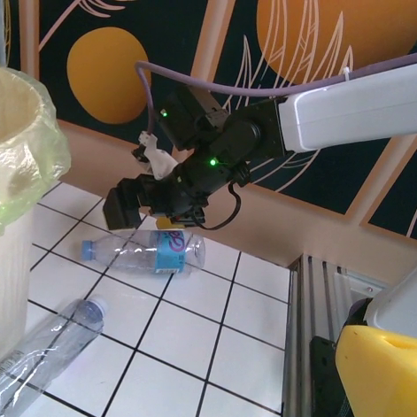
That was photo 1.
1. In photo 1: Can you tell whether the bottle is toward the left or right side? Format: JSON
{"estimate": "left"}
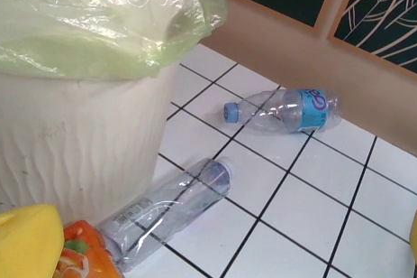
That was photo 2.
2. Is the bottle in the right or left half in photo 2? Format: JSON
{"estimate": "right"}
